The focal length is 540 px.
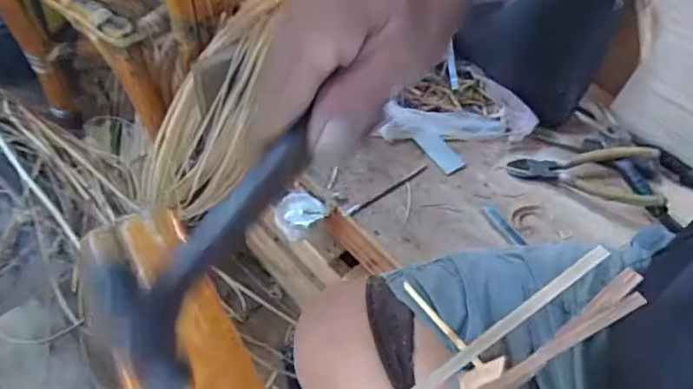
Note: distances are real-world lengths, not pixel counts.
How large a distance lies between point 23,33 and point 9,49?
182 mm

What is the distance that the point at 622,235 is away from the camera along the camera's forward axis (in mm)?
596

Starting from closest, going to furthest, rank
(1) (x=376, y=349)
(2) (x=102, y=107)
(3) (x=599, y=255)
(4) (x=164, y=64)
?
1. (3) (x=599, y=255)
2. (1) (x=376, y=349)
3. (4) (x=164, y=64)
4. (2) (x=102, y=107)

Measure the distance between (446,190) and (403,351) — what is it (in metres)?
0.247

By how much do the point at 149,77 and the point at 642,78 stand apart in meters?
0.600

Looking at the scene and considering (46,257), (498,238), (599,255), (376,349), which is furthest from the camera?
(46,257)

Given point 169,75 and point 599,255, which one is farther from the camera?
point 169,75

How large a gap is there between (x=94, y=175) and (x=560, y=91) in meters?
0.708

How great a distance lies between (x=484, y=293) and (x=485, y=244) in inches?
6.26

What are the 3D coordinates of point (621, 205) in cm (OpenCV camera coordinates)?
(31.4, 1.2, 61.5)

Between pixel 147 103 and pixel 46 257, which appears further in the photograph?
pixel 46 257

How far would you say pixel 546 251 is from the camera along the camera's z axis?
0.469 metres

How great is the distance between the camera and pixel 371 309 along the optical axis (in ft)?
1.409

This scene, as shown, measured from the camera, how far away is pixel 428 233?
57.8 centimetres

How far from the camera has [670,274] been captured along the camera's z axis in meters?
0.313

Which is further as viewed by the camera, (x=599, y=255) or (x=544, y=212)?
(x=544, y=212)

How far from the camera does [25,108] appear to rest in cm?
91.9

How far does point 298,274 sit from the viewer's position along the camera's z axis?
69.6cm

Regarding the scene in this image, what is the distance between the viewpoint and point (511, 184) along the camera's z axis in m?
0.630

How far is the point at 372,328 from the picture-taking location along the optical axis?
1.388 ft

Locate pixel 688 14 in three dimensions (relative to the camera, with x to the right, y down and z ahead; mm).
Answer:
(381, -201, 600)

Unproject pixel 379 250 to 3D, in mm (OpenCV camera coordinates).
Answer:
(36, 60, 573)

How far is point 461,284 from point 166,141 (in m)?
0.387
